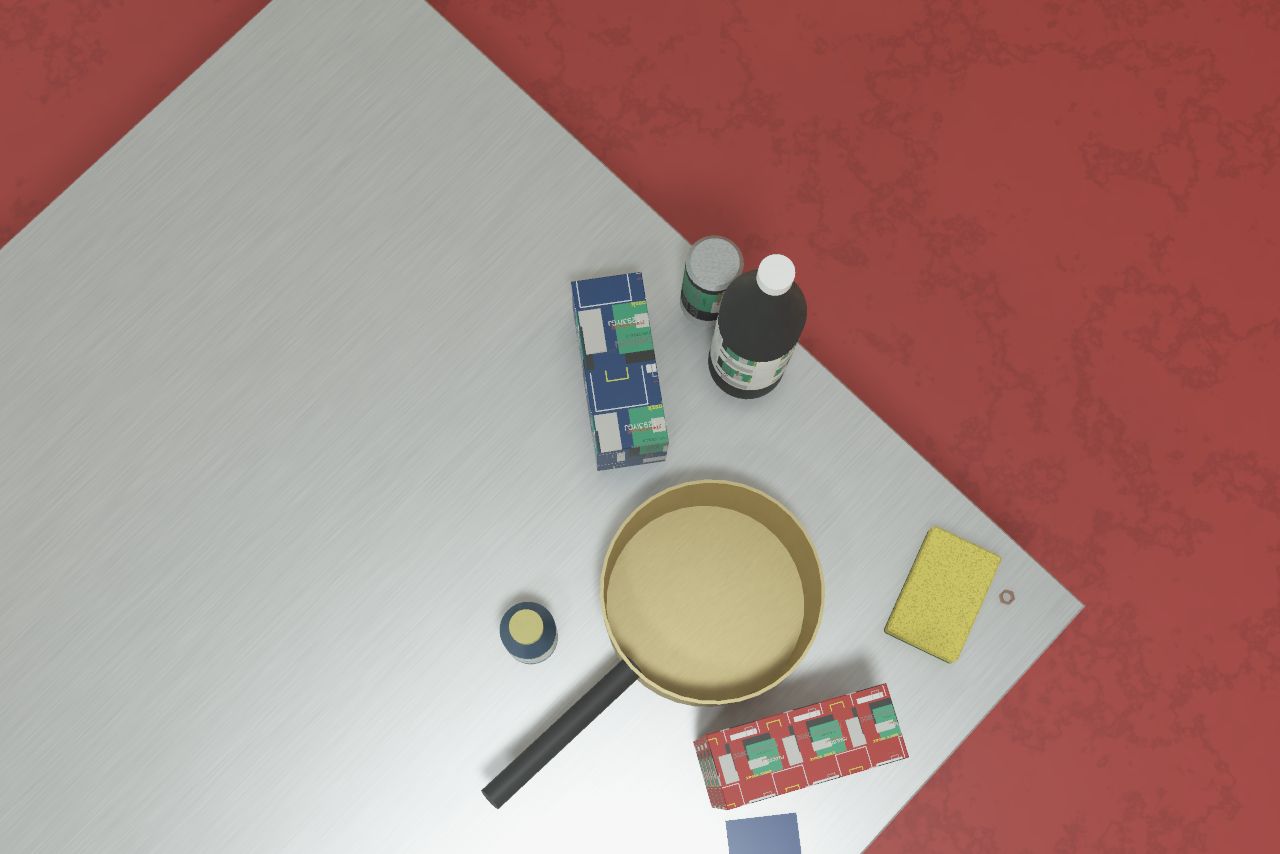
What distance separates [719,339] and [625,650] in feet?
1.018

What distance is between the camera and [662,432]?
159.0cm

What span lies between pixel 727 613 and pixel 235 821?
49.5 cm

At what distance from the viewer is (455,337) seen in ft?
5.577

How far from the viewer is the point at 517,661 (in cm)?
163.7

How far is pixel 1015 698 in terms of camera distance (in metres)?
2.394

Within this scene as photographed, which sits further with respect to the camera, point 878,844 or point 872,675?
point 878,844

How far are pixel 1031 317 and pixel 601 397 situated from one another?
1.099 m

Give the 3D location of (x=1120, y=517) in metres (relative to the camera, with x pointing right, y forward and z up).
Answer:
(0.678, 2.449, -0.128)

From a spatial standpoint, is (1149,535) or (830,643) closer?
(830,643)

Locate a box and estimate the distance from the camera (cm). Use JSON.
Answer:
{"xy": [619, 371], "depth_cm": 160.1}

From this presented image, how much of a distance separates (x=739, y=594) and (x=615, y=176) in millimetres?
436

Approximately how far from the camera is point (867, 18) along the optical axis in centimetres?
259.6

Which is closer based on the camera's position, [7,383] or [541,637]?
[541,637]

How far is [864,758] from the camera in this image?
1418 millimetres

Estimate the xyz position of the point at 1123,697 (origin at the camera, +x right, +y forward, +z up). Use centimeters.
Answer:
(66.8, 239.8, -37.4)

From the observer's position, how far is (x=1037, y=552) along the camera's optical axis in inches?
95.93

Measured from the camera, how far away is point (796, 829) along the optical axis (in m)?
1.607
